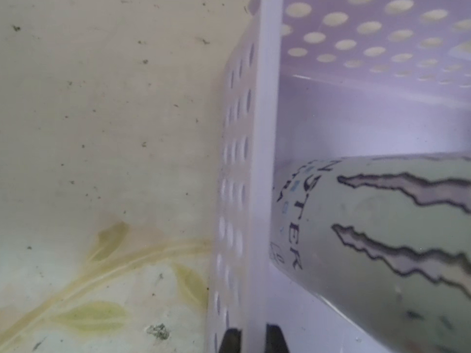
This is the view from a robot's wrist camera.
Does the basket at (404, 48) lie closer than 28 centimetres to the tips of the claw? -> yes
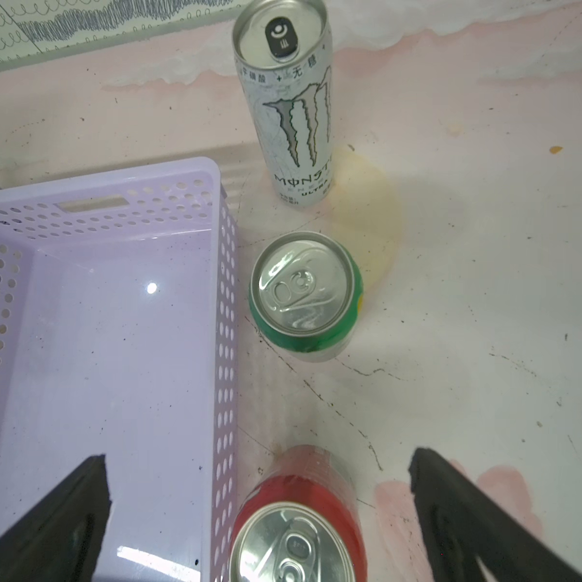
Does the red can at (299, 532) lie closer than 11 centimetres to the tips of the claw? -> yes
